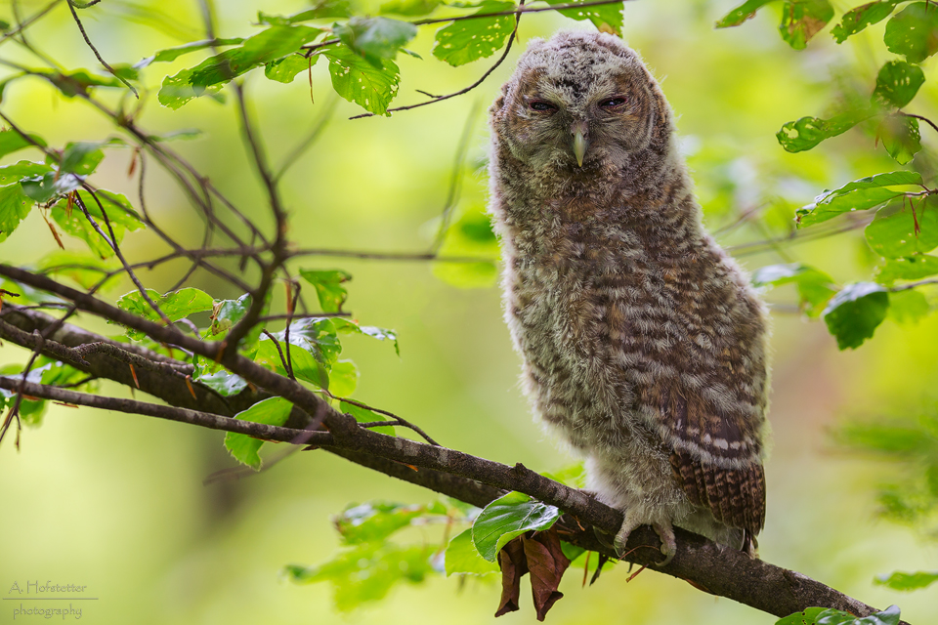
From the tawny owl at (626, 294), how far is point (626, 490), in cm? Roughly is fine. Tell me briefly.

The actual distance between the tawny owl at (626, 294) and point (626, 490) is close to 11 centimetres.

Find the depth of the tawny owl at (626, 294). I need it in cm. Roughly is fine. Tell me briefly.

The camera sees the tawny owl at (626, 294) at a depth of 50 centimetres.

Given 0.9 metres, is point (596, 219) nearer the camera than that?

Yes

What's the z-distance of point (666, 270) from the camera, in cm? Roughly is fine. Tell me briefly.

Point (666, 270) has a depth from the camera of 50 centimetres.

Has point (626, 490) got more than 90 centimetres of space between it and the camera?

No

